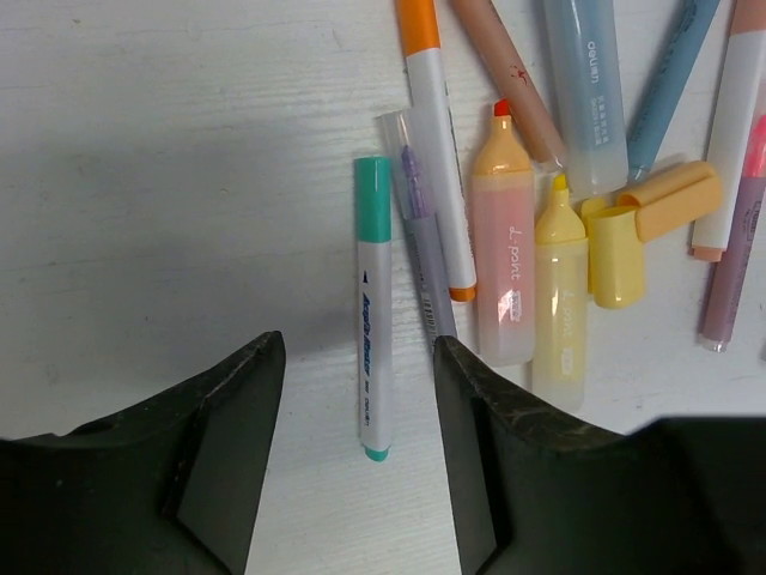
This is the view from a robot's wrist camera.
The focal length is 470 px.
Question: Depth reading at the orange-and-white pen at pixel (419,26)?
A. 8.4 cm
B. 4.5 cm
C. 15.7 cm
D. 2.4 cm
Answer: C

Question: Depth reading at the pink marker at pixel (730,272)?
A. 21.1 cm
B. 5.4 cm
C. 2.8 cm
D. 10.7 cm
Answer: A

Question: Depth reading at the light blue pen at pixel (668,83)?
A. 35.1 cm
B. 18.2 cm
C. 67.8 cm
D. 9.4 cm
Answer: B

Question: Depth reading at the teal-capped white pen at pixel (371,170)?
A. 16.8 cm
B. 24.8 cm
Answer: A

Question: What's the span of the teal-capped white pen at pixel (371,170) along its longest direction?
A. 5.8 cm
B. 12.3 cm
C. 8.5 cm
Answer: B

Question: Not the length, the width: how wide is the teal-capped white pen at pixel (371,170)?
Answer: 1.2 cm

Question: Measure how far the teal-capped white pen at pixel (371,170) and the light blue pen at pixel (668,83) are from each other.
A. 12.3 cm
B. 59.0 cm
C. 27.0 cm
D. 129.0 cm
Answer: A

